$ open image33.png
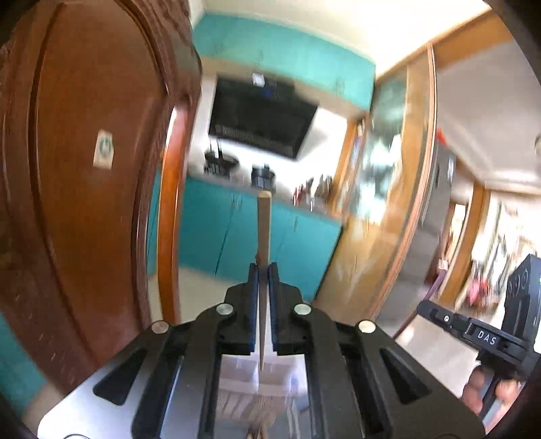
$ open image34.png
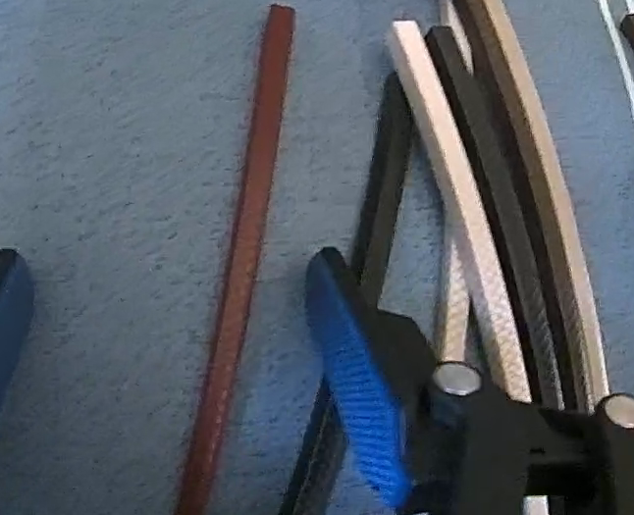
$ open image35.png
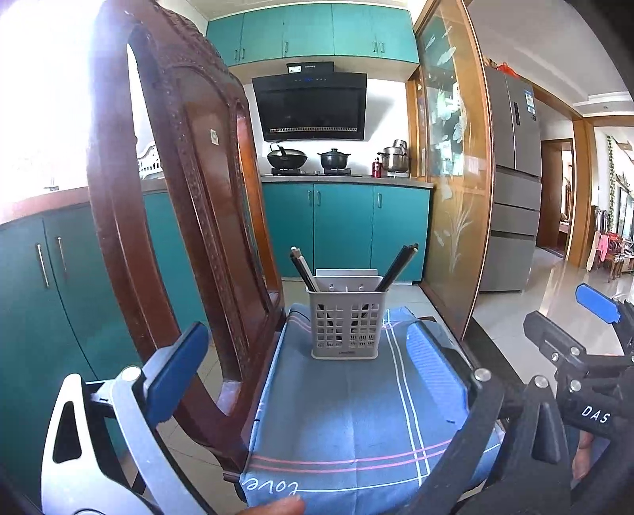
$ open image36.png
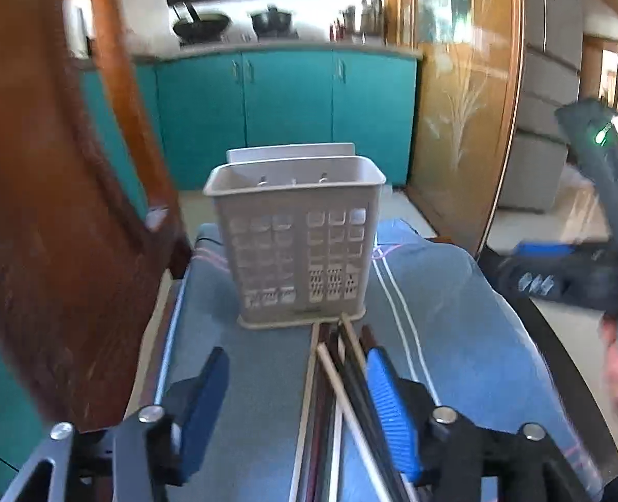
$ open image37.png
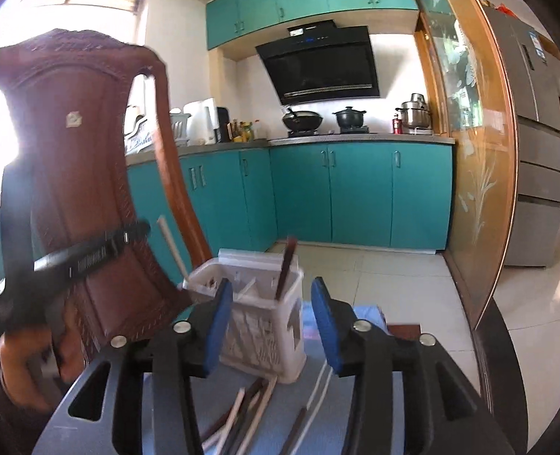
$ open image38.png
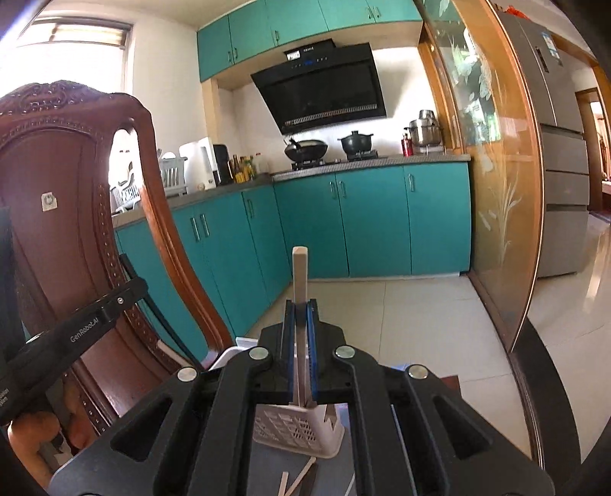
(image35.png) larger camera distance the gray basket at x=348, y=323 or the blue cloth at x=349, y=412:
the gray basket
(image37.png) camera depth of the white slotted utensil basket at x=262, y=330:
0.8 feet
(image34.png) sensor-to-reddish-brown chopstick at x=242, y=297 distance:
0.4 feet
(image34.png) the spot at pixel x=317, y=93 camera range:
0.4 feet
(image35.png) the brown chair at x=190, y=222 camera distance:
0.8 feet
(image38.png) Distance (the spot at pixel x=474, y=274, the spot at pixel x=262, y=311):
4.4 feet
